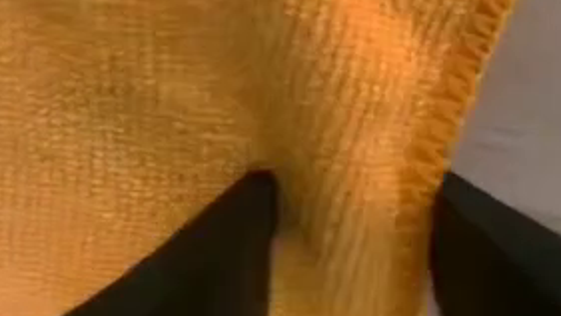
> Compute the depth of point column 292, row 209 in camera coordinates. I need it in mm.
Around 101 mm
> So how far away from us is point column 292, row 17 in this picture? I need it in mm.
Around 85 mm
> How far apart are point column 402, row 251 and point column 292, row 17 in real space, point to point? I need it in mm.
Around 41 mm
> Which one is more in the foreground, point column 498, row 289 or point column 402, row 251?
Point column 498, row 289
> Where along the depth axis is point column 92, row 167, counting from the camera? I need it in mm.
Around 100 mm
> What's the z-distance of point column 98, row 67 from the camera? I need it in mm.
Around 92 mm
